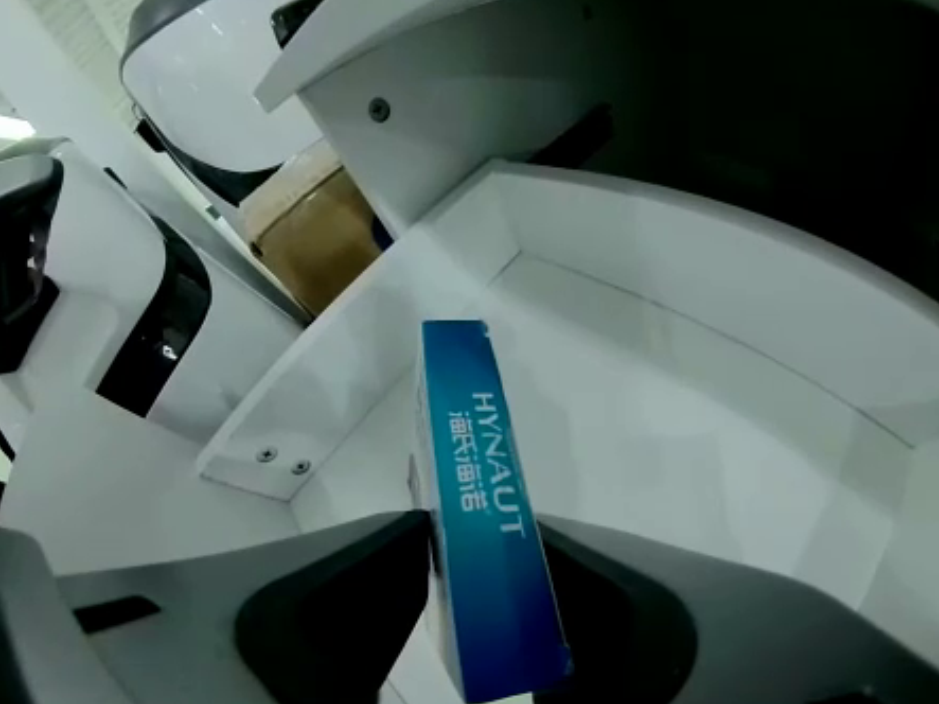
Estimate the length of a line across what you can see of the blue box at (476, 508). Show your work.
Physical size ≈ 2.6 cm
Endpoints: (432, 519), (527, 496)
Size in pixels = √((527 - 432)² + (519 - 496)²) = 98 px
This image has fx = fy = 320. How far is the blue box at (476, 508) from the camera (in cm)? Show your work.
Depth = focal length × physical size / size in pixels = 320 × 2.6 / 98 = 8.5 cm
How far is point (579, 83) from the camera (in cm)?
24.4
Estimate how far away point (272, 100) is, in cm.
12.2
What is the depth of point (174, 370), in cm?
43.9
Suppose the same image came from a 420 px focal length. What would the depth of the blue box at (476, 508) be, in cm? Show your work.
Depth = focal length × physical size / size in pixels = 420 × 2.6 / 98 = 11.1 cm
